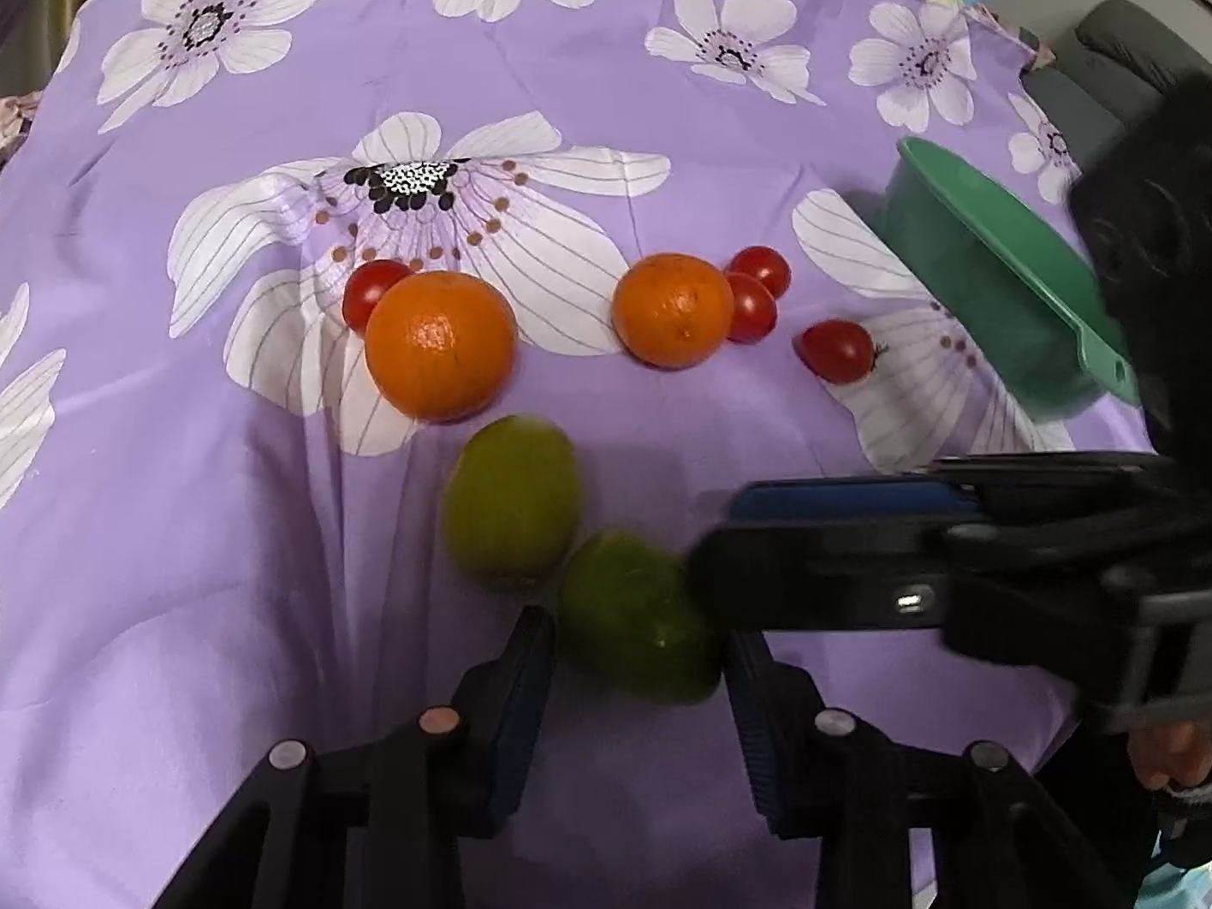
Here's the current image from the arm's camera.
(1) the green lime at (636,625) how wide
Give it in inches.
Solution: 1.5 in.
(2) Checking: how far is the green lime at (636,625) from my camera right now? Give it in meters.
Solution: 0.107 m.
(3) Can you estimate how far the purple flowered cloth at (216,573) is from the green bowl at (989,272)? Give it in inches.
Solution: 11.6 in.
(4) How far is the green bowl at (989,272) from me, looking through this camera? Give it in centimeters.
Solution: 18.9 cm.
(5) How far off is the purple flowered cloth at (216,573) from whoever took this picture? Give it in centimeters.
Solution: 8.5 cm.
